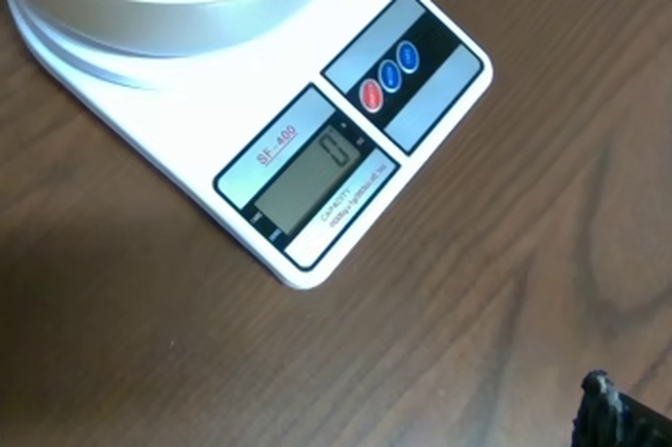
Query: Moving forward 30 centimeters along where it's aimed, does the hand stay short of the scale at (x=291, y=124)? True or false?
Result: False
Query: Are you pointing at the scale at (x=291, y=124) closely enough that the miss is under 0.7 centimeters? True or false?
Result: False
